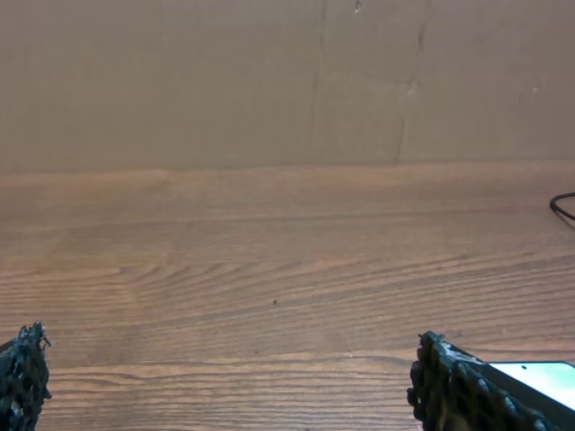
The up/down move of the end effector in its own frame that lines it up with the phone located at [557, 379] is 15.0 cm down.
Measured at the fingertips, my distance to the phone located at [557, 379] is 29.8 cm.
